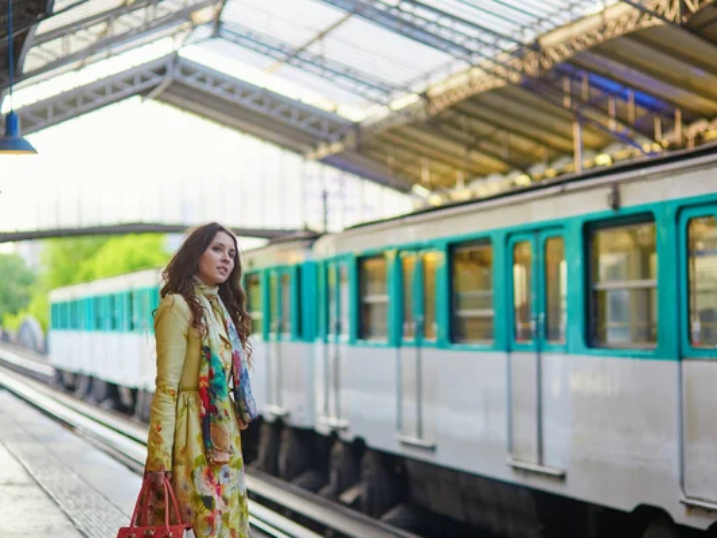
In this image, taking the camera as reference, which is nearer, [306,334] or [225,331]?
[225,331]

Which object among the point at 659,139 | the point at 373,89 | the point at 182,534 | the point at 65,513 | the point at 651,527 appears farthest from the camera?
the point at 373,89

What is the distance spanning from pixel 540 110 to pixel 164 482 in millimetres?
30699

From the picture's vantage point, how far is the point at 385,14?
31513 mm

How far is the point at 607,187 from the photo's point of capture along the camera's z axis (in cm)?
895

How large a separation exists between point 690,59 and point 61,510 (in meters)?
19.3

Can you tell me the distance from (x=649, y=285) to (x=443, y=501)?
4.48 m

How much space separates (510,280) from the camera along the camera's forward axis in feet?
34.1

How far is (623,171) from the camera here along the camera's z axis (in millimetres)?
8843

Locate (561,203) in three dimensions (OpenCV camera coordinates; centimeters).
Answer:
(140, -45, 953)

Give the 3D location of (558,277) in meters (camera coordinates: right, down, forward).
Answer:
(1.39, 0.06, 9.63)

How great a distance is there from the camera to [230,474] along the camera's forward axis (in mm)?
5608

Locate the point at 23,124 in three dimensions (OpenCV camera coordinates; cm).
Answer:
(-1052, -454, 4368)

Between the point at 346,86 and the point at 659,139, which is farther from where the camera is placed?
the point at 346,86

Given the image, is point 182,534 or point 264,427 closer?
point 182,534

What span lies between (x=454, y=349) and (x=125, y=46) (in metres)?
29.7

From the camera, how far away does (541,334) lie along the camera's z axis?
9.84 meters

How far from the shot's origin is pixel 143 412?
2813cm

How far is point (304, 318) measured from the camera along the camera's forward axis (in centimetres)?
1628

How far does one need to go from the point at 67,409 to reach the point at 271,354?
14.6 metres

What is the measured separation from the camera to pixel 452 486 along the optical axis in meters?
12.0

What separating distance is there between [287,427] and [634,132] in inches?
676

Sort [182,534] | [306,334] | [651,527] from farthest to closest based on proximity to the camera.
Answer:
[306,334] → [651,527] → [182,534]
